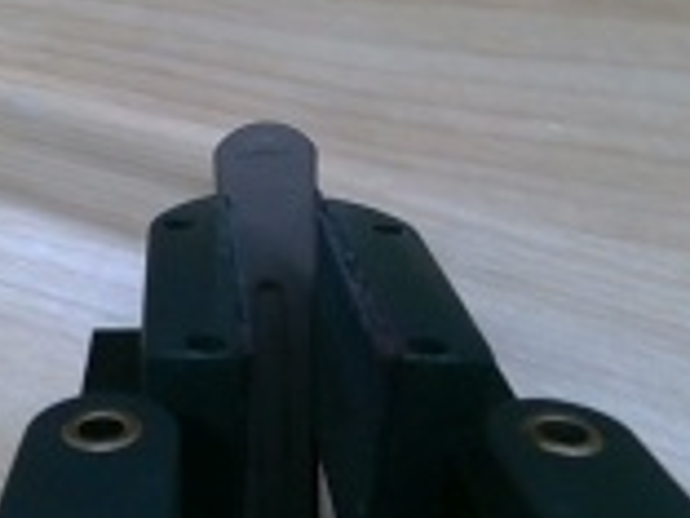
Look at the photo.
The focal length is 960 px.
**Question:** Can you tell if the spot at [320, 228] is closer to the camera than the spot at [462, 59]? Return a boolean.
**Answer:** true

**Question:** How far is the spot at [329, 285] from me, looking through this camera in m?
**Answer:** 0.093 metres

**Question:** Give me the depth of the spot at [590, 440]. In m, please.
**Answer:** 0.074 metres

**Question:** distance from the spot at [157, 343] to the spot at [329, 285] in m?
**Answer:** 0.023 metres

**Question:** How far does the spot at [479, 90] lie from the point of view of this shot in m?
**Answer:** 0.158 metres

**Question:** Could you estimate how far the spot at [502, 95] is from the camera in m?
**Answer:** 0.157 metres

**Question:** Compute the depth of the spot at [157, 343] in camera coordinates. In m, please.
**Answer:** 0.075 metres

